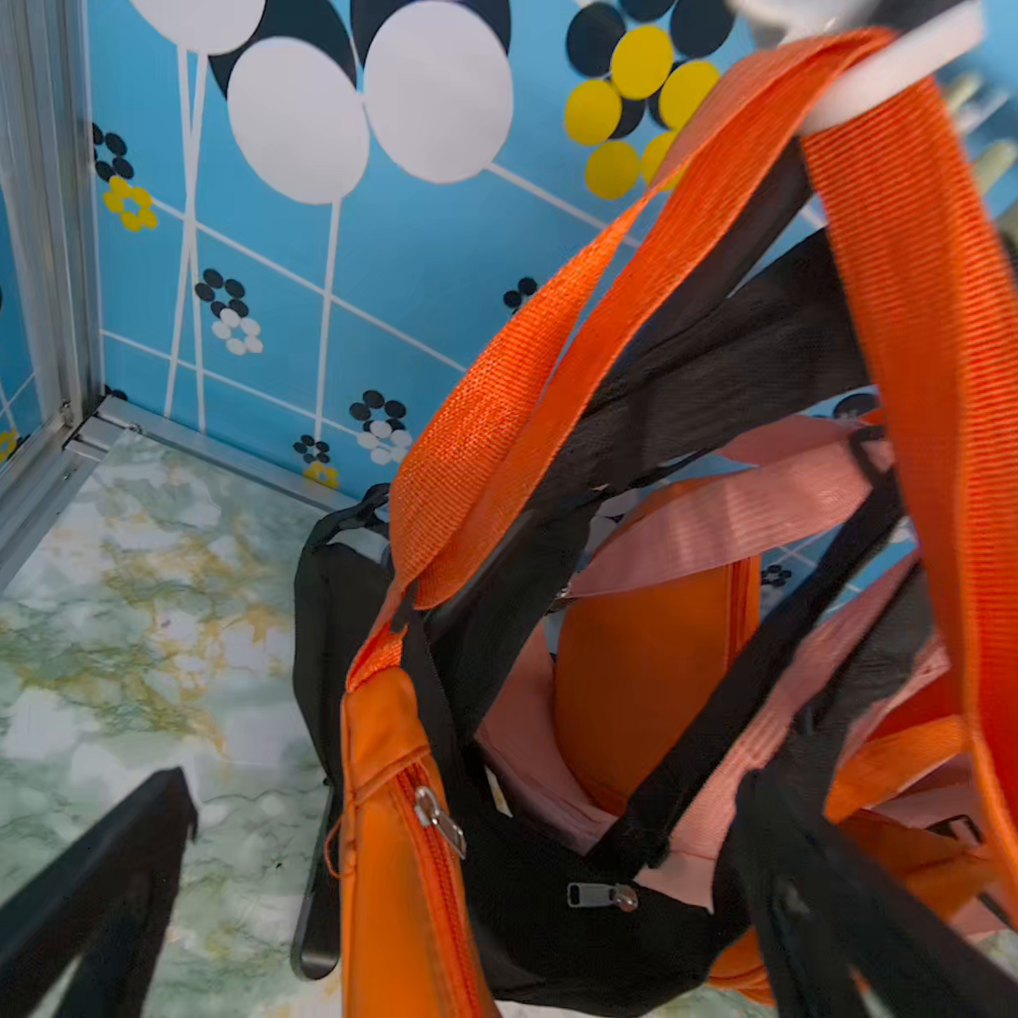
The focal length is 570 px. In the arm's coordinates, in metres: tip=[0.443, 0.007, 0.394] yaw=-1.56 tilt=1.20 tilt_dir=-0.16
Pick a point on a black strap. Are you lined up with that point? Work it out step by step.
Black strap: pixel (636, 839)
Where the gripper would land if it went straight down: (204, 938)
Offset right in the image ≈ 0.172 m
Offset up in the image ≈ 0.029 m
Image right, in the arm's axes = (cos(yaw), sin(yaw)) = (cos(-1.56), sin(-1.56)) = (0.011, -1.000)
Image up, in the arm's axes = (-sin(yaw), cos(yaw)) = (1.000, 0.011)
Move = offset right × image right + offset up × image up = 0.172 × (0.011, -1.000) + 0.029 × (1.000, 0.011) = (0.031, -0.172) m
Goal = tip + move = (0.443, 0.007) + (0.031, -0.172) = (0.474, -0.165) m
Distance to move = √(0.031² + (-0.172)²) = 0.175 m
Lined up (within 0.02 m)? 0.175 ≥ 0.02, so no
